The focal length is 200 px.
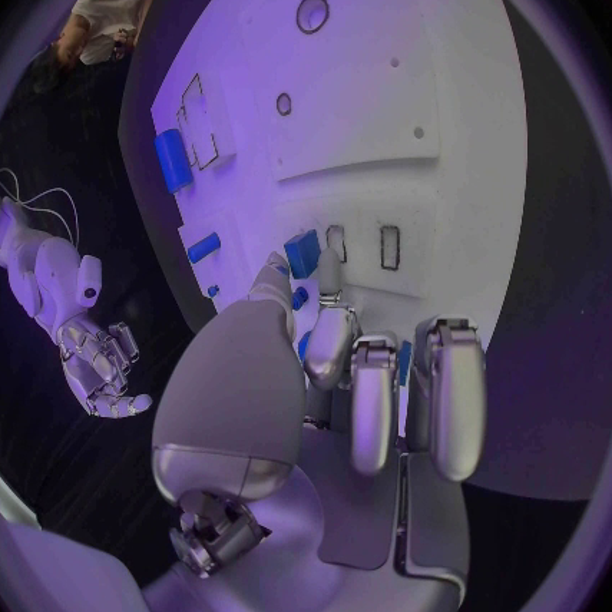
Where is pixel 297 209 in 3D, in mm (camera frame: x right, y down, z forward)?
(-6, -59, 144)

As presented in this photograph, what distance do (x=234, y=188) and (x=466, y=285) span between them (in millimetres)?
207

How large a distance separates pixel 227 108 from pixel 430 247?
0.615 ft

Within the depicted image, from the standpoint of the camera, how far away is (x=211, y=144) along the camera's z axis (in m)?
0.139

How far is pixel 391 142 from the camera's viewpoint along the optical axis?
0.087 meters

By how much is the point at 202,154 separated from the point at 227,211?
0.182ft

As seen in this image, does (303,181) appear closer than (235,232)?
Yes

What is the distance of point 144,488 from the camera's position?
1.517 feet

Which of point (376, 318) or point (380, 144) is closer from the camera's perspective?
point (380, 144)

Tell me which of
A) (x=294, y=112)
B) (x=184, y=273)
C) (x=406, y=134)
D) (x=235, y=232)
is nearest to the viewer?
(x=406, y=134)

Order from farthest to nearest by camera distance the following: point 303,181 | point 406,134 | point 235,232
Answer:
point 235,232, point 303,181, point 406,134

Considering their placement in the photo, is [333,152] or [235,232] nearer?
[333,152]

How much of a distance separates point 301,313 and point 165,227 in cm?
33.9

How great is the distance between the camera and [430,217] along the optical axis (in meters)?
0.095

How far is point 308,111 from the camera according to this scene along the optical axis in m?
0.101

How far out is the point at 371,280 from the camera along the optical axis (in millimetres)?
135

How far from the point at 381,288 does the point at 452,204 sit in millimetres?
65

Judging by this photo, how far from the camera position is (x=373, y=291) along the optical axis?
147 mm

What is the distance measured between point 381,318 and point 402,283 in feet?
0.123

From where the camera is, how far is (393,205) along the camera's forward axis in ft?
0.343

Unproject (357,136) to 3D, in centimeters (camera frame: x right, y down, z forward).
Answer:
(3.0, -7.7, 9.5)

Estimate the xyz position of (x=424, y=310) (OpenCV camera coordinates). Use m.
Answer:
(0.086, 0.002, 0.128)

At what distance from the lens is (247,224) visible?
190 millimetres
